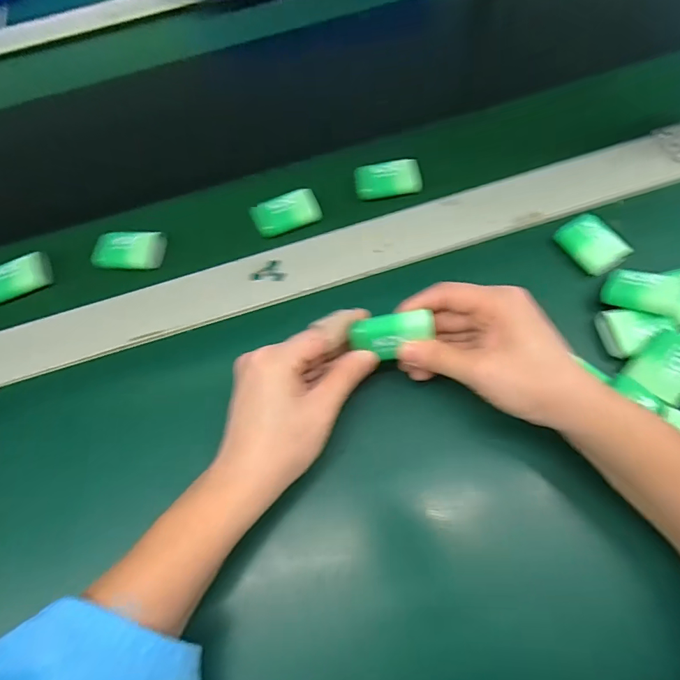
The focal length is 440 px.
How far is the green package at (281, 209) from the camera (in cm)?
39.3
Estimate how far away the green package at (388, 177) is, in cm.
39.9
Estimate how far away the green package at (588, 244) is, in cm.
35.2
